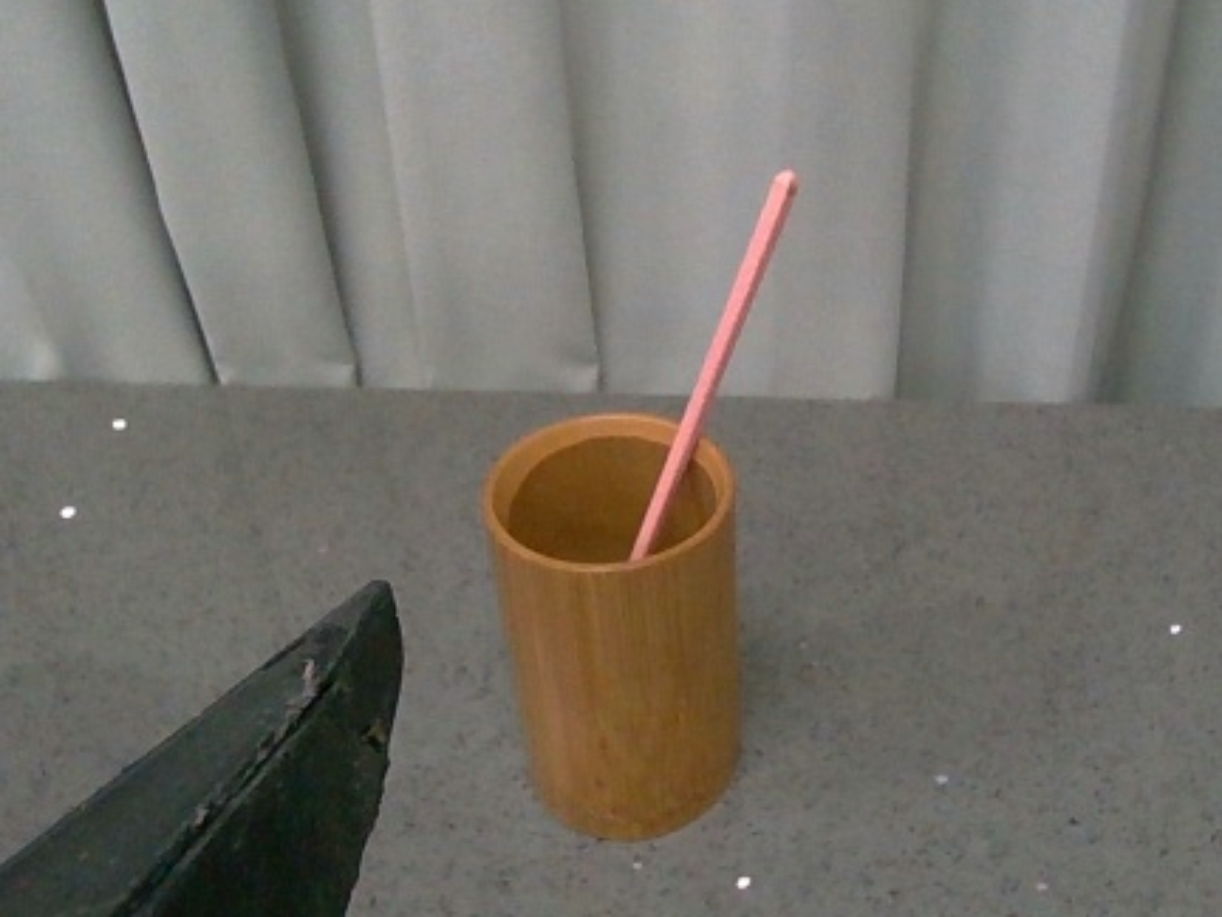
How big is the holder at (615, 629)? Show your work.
Real size ≈ 14.8 cm
Edges: (607, 414), (618, 836)
Size in pixels = √((618 − 607)² + (836 − 414)²) = 422 px
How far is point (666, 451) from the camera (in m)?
0.395
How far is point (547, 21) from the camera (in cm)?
54.2
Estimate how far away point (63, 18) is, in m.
0.543
